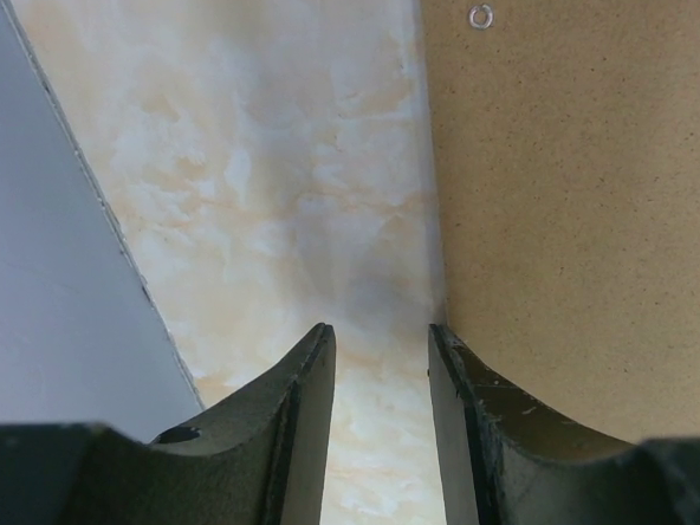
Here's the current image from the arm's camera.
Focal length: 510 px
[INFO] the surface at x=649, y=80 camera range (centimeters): 9.7
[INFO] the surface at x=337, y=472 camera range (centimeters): 19.9
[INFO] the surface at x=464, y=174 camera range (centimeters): 12.2
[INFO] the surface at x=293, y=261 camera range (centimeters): 15.6
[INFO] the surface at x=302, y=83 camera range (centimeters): 12.7
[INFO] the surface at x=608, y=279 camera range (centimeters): 12.0
